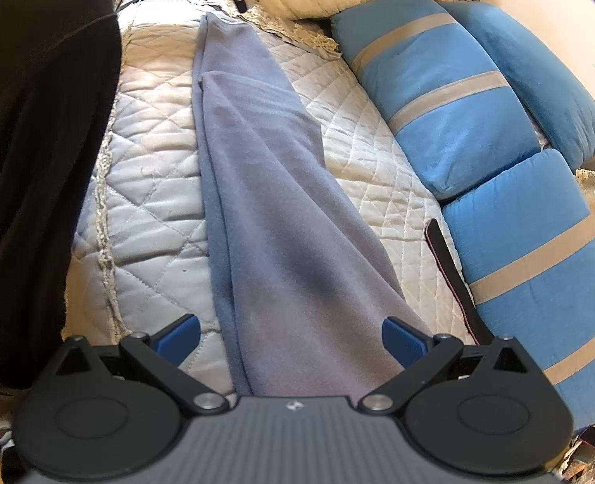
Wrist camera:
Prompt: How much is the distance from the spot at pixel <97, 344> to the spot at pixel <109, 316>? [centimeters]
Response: 2.0

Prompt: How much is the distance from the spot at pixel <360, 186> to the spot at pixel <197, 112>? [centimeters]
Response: 22.1

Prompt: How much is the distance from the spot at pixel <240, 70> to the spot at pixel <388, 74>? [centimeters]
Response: 41.8

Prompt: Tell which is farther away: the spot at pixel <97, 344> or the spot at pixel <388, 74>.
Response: spot at pixel <388, 74>

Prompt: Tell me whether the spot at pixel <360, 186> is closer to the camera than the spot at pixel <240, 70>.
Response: no

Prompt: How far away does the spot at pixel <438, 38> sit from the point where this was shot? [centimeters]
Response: 48.8

